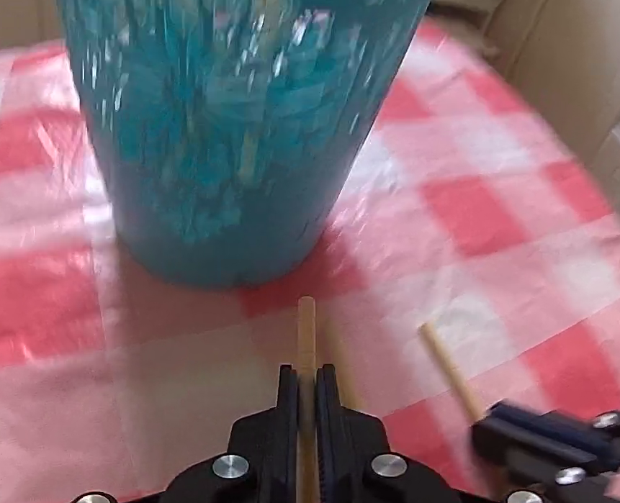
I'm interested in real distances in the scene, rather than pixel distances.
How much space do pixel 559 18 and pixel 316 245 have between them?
96.9 cm

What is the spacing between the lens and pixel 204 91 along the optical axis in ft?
0.325

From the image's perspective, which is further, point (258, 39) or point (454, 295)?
point (454, 295)

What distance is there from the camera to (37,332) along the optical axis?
148 mm

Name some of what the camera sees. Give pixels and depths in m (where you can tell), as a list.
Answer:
- teal cut-out basket (245, 87): 0.099 m
- wooden chopstick (306, 332)

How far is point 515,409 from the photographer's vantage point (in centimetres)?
15.3

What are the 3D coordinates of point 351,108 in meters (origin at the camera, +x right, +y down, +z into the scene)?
(0.012, -0.041, 0.121)

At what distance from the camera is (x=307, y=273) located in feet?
0.637

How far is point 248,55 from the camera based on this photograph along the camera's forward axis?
0.092 m

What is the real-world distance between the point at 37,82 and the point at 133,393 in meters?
0.223

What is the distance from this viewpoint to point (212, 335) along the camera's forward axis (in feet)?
0.547

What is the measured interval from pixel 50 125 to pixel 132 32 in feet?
0.565

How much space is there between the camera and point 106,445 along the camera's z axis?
0.131 m

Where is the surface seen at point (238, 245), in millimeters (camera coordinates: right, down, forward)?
(-25, -2, 157)

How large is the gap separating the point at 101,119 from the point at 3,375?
0.103 meters

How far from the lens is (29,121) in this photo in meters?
0.215

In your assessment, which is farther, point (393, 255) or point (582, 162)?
point (582, 162)

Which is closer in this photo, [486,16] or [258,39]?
[258,39]
